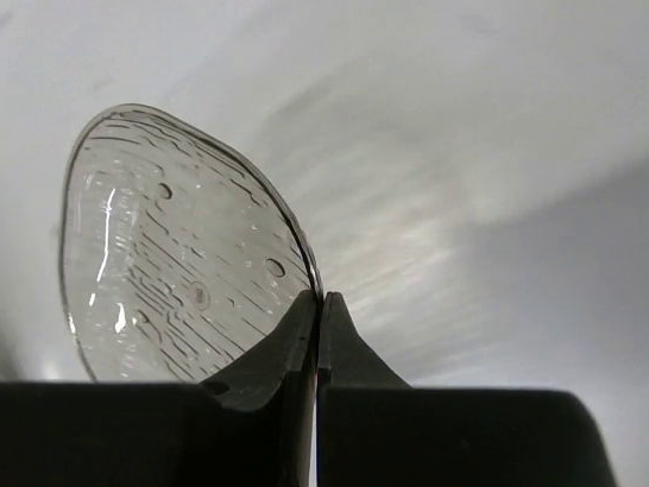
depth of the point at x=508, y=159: 204 mm
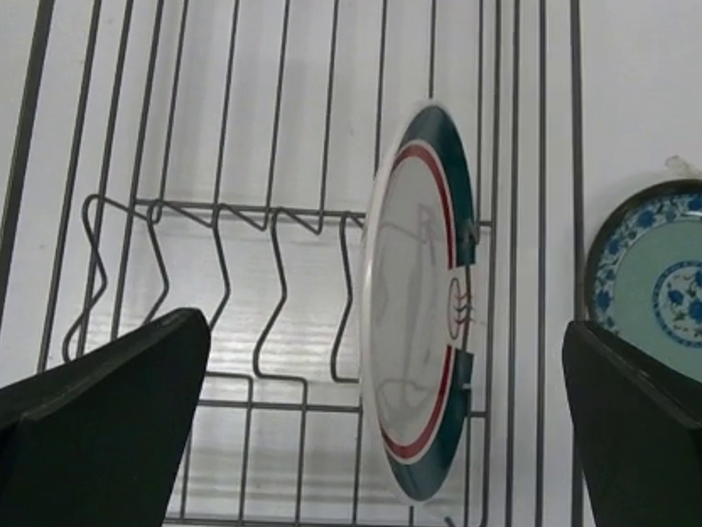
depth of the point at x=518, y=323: 395 mm
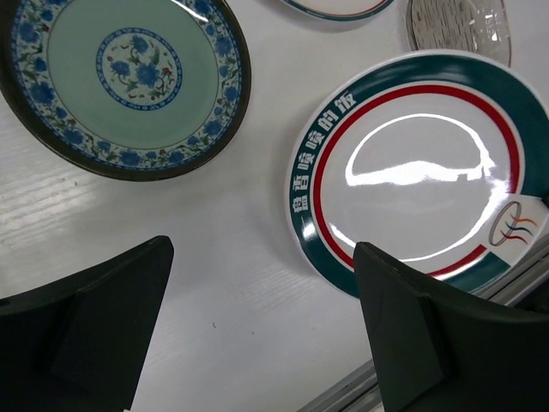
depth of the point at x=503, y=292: 403 mm
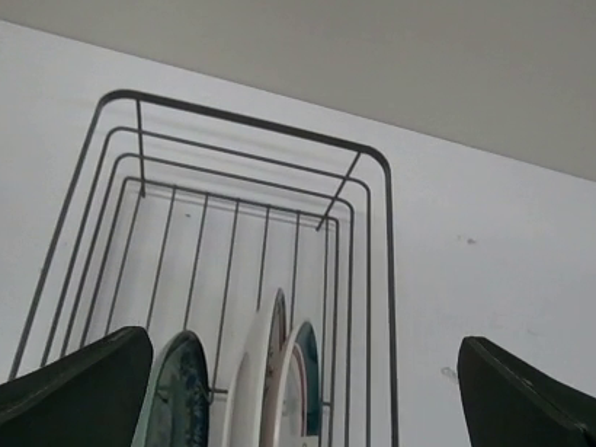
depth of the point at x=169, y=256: 533 mm
